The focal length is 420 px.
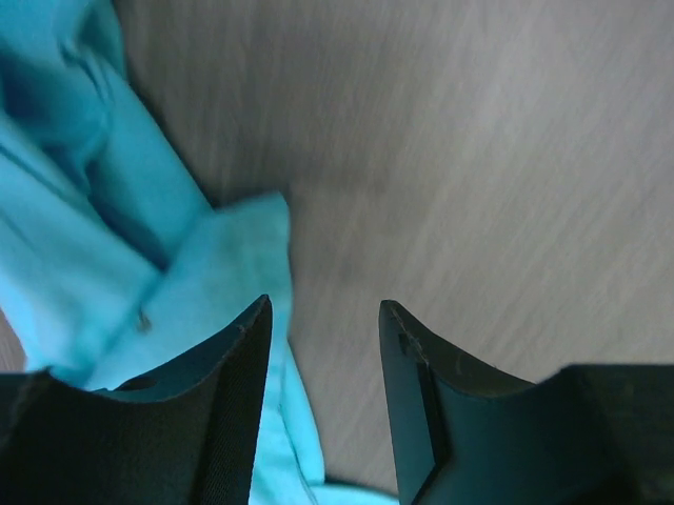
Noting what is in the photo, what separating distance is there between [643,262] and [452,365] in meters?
0.13

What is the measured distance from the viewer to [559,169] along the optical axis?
0.15 meters

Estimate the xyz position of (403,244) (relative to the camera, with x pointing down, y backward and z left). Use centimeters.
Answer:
(-0.4, -17.4, -2.8)

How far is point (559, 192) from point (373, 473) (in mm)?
217

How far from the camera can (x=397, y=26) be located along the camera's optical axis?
0.427 ft

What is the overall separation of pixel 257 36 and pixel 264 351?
0.10 metres

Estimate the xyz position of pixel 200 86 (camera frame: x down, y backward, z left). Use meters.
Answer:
(-0.060, -0.146, 0.049)

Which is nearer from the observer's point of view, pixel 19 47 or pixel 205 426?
pixel 205 426

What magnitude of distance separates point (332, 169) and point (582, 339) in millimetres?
142

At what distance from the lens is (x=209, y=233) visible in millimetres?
162

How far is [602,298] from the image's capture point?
17.9 centimetres

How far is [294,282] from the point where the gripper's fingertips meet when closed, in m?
0.04

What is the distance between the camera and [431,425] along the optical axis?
73 millimetres

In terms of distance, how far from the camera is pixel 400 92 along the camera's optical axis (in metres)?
0.14

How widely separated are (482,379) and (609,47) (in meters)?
0.12

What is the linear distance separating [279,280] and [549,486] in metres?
0.15

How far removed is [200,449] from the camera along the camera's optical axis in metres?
0.07

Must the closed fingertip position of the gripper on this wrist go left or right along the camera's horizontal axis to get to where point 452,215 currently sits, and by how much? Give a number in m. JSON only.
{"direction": "right", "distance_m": 0.049}

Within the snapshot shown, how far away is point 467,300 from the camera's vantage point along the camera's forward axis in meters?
0.19

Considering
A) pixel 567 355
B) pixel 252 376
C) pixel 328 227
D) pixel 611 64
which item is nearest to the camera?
pixel 252 376

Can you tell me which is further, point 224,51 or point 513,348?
point 513,348

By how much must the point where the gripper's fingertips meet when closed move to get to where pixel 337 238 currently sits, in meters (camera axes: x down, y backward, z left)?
(-0.025, -0.026, -0.003)

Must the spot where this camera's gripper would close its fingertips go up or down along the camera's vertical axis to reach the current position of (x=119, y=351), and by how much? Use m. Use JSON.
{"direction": "down", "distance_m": 0.024}

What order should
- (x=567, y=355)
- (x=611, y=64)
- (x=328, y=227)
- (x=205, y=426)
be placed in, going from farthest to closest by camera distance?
(x=567, y=355) → (x=328, y=227) → (x=611, y=64) → (x=205, y=426)

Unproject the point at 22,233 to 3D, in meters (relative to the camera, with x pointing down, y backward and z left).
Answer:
(-0.008, -0.146, 0.113)

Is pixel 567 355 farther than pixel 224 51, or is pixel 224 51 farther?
pixel 567 355

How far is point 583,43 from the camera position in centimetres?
12.8
